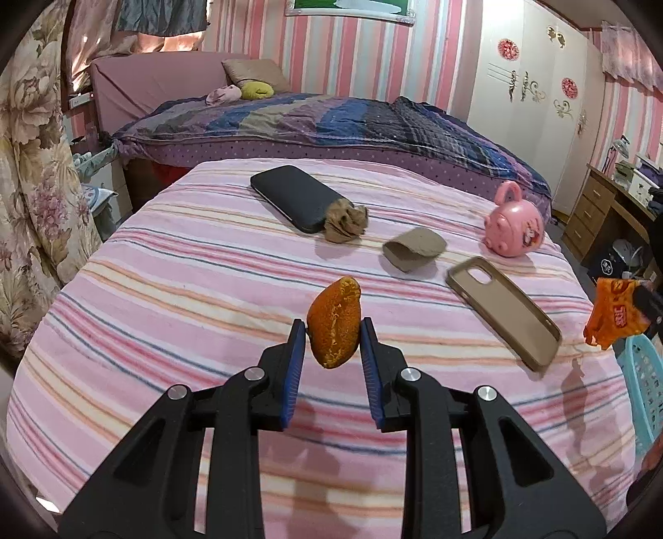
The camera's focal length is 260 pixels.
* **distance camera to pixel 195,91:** 143 cm
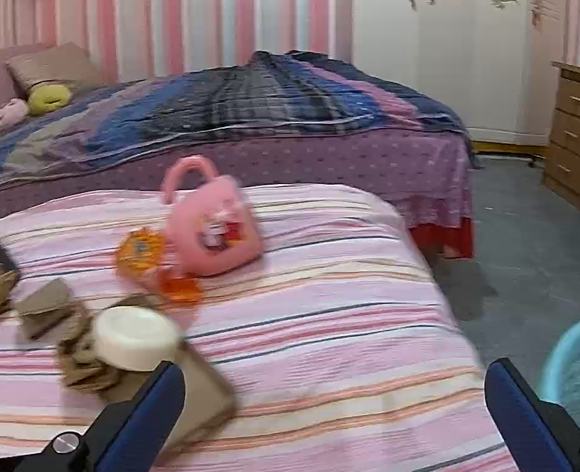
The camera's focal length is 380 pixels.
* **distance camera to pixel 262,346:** 25 cm
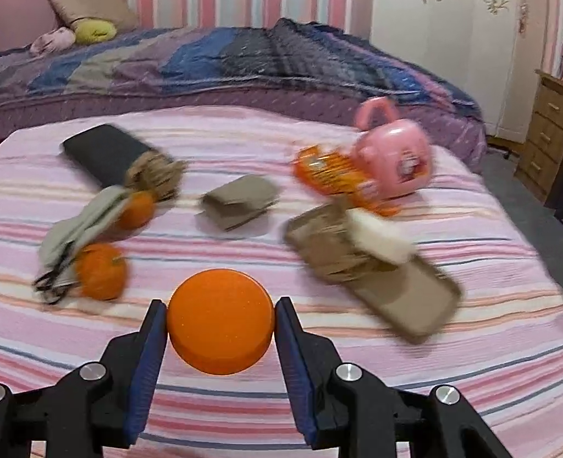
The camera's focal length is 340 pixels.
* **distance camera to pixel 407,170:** 32 cm
